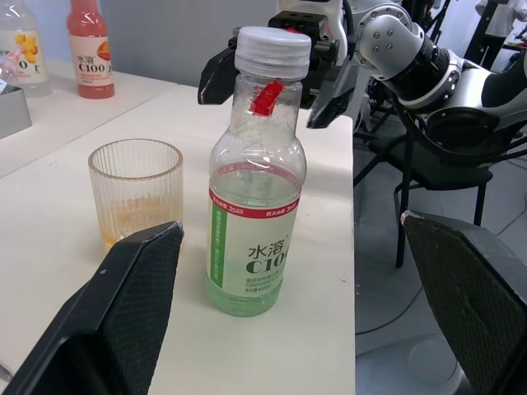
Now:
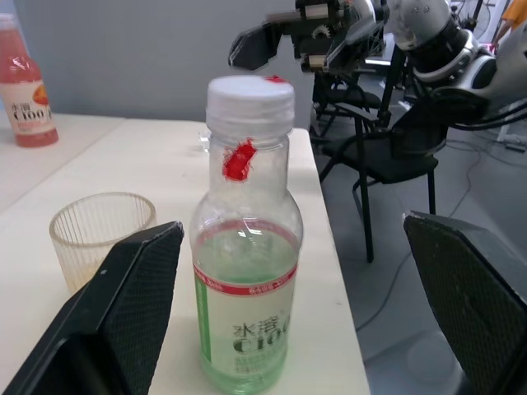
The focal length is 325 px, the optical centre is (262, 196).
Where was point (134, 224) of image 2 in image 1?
[163, 170]
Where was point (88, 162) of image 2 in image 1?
[136, 118]
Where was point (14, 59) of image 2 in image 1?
[86, 14]
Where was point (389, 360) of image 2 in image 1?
[390, 353]
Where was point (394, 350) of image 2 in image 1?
[398, 344]
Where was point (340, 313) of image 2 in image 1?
[343, 289]
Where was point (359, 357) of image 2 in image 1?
[352, 332]
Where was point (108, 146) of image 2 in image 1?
[157, 106]
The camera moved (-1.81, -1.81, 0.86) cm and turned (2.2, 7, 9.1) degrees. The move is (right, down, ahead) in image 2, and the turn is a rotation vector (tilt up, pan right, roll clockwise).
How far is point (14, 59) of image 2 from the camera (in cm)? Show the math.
Match in image 1: (86, 14)
Lens distortion: small
With the camera's turn undone = (86, 14) rotated by (-2.2, -7, -9.1) degrees = (7, 51)
Parallax in y = 51 - 59 = -8 px, too small to triangulate
Depth: about 49.3 cm
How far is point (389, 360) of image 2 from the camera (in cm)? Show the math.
Match in image 1: (390, 353)
Lens distortion: small
With the camera's turn undone = (390, 353) rotated by (-2.2, -7, -9.1) degrees = (371, 343)
Parallax in x = 371 - 389 = -18 px
Pixels from centre = 371 - 262 = 109 px
Depth = (focal length * move right - pixels from centre * move ahead) / parallax = (325 * (-1.81) - 109 * 0.86) / (-18) = (-588.25 - 93.74) / (-18) = -681.99 / (-18) = 37.9 cm
